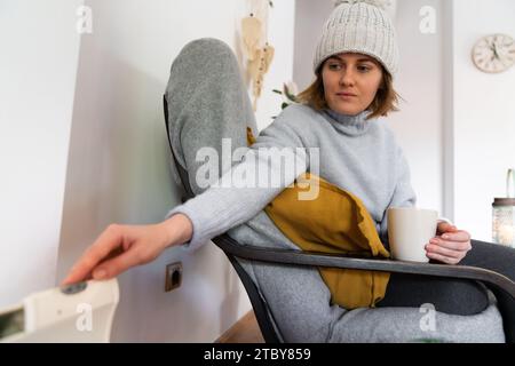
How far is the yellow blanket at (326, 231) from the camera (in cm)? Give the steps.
Opposite edges: (293, 183), (381, 299)
Real size ≈ 28.9 cm
Apparent size = √((381 − 293)² + (299 − 183)²) = 146 px
Focal length ≈ 350 px
Distance from the camera = focal length × real size / apparent size = 350 × 28.9 / 146 = 69.3 cm
